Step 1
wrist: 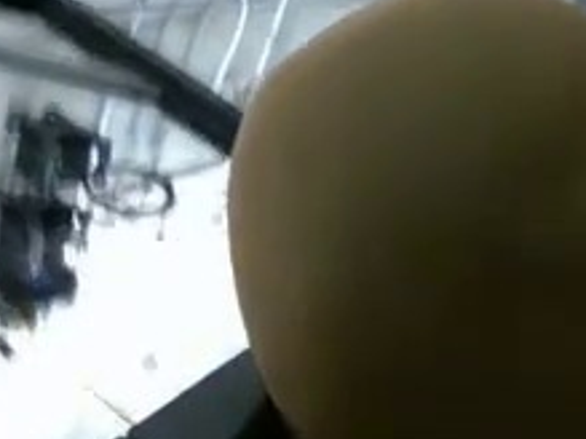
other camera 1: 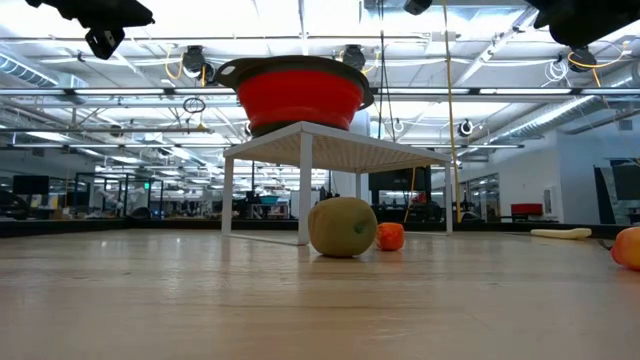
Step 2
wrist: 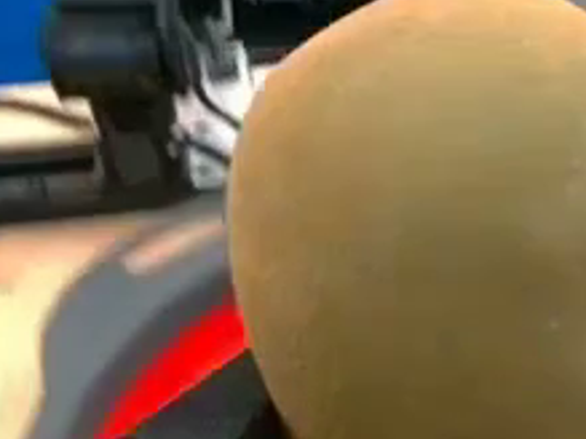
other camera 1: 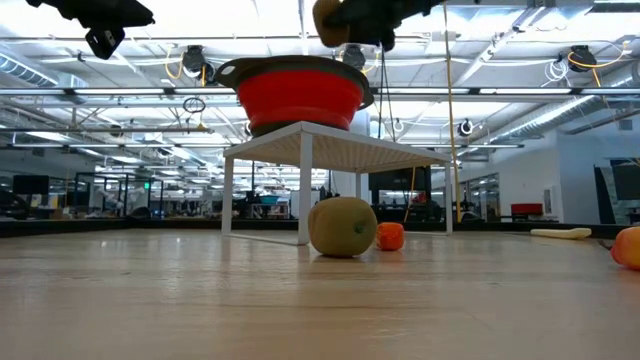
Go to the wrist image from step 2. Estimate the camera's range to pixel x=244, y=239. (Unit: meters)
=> It's about 0.09 m away.
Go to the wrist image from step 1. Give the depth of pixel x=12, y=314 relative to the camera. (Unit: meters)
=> Estimated at 3.11 m.
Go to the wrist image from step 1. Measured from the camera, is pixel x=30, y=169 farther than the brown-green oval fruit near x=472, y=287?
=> yes
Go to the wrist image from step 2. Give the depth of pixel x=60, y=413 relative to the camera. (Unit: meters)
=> The camera is 0.21 m from pixel x=60, y=413.
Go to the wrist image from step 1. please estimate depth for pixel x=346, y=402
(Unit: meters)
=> 0.08 m, roughly.
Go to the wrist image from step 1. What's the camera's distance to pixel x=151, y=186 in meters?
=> 3.38 m, roughly.
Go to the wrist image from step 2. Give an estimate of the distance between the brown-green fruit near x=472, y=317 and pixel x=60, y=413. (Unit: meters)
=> It comes to 0.15 m.
